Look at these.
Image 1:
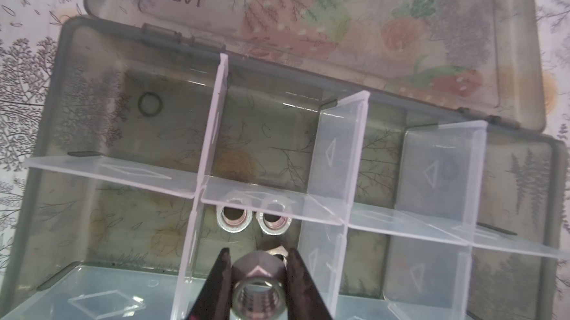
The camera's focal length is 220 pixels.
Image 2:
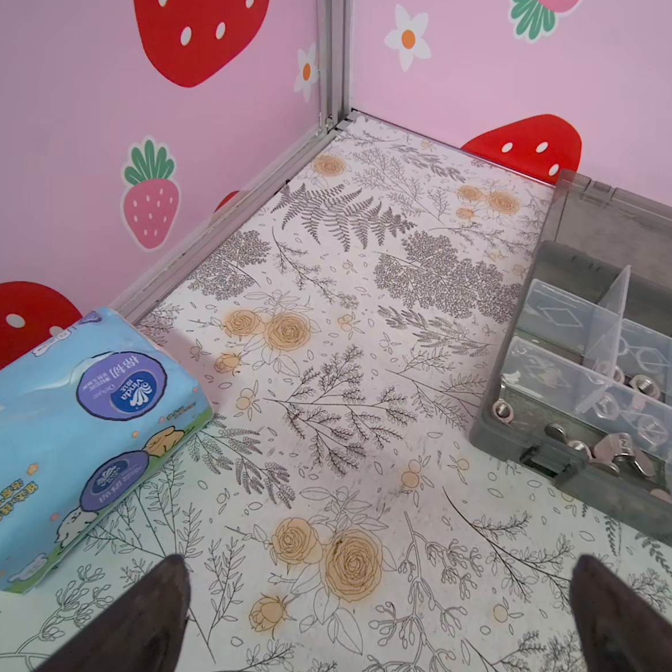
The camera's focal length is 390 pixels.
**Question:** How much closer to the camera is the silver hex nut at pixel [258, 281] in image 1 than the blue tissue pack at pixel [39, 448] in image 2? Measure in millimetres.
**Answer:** 122 millimeters

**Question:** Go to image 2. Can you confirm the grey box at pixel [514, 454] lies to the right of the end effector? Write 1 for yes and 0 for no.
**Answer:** 1

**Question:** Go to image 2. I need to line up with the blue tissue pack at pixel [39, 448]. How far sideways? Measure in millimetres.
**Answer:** Left by 178 millimeters

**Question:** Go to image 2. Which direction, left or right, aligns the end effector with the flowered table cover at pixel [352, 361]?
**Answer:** Left

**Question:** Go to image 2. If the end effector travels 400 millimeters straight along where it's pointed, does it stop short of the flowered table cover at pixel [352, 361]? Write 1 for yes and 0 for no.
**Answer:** 0

